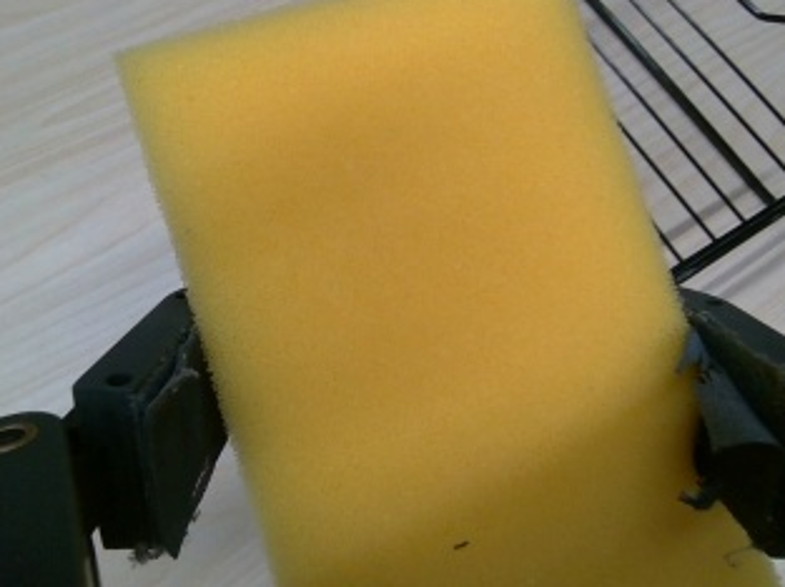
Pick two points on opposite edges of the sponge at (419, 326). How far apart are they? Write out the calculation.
Actual size ≈ 6.8 cm
Edge pixels: (219, 388), (658, 253)
Size in the image = √((658 - 219)² + (388 - 253)²) = 459 px
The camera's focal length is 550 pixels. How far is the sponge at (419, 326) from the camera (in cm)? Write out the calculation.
Distance from the camera = focal length · actual size / size in the image = 550 · 6.8 / 459 = 8.1 cm
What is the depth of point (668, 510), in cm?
7.7
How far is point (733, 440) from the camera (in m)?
0.070
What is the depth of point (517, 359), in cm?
7.7
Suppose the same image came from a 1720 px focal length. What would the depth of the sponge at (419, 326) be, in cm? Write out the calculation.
Distance from the camera = focal length · actual size / size in the image = 1720 · 6.8 / 459 = 25.5 cm
